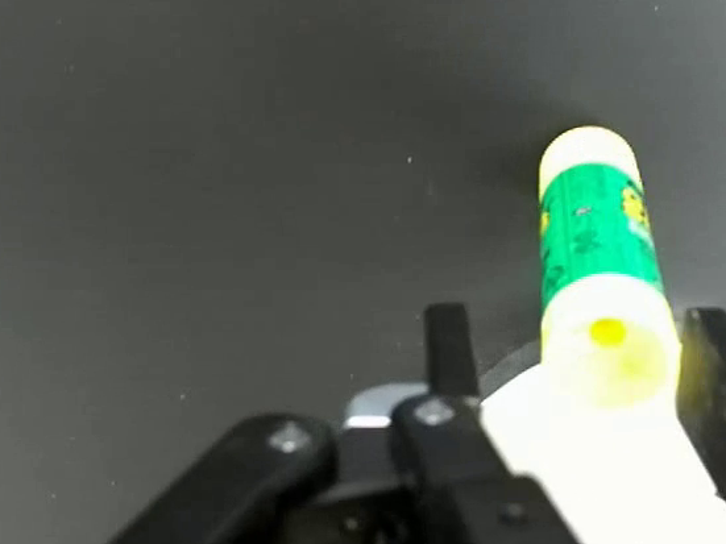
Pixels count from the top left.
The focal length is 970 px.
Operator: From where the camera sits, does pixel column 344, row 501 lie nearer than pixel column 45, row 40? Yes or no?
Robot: Yes.
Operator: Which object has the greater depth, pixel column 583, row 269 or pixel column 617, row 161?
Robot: pixel column 617, row 161
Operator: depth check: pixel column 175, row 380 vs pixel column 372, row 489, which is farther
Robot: pixel column 175, row 380
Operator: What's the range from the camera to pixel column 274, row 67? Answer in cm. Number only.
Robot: 31.1
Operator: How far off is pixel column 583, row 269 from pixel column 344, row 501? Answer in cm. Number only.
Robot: 10.9
